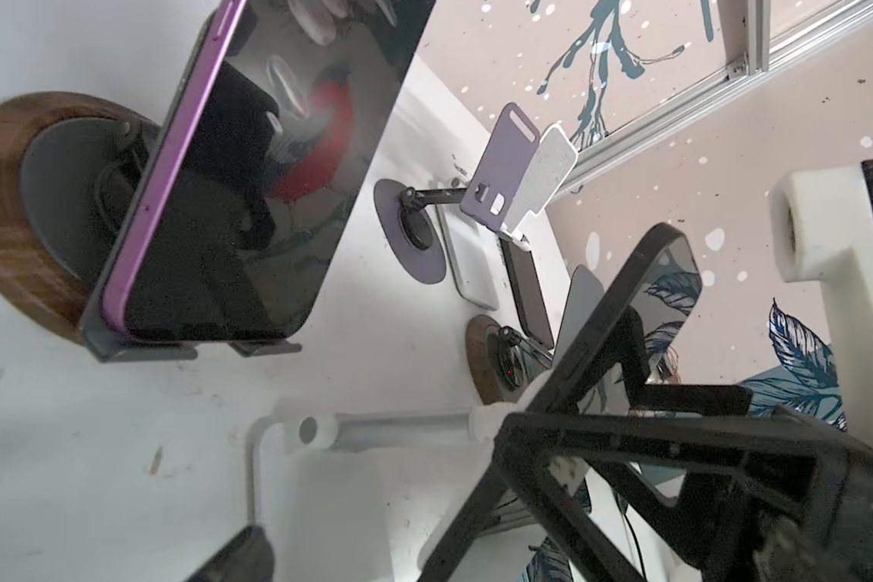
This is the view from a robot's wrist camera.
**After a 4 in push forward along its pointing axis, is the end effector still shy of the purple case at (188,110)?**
No

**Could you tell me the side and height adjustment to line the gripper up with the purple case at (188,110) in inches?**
3.3 in left and 2.3 in up

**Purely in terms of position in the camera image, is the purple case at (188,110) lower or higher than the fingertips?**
Higher

